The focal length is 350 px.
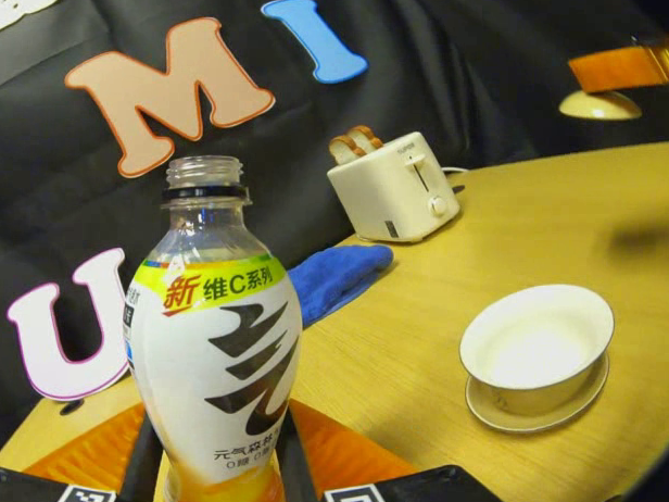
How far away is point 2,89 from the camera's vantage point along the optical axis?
42.7cm

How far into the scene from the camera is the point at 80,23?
0.515m

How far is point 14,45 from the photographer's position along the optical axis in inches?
16.85

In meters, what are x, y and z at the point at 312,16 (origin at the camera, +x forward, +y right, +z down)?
(0.748, 0.006, -0.710)

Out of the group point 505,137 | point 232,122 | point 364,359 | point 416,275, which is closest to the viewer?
point 364,359

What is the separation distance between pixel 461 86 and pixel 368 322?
97.0 cm

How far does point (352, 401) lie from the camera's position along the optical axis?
0.233 meters

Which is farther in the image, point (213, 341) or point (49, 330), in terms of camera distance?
point (49, 330)

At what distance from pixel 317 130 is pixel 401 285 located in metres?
0.510

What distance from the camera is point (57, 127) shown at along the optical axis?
504 mm

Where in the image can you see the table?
(613, 216)

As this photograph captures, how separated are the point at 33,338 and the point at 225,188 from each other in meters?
0.638

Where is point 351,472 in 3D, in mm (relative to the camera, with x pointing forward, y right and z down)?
(85, 11, 73)

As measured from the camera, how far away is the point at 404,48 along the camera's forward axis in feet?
2.861

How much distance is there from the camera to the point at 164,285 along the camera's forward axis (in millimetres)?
88

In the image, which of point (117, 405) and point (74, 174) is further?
point (74, 174)

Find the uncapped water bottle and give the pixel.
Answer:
(215, 348)

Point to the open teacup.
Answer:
(537,343)

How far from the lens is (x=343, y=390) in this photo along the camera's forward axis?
0.828ft
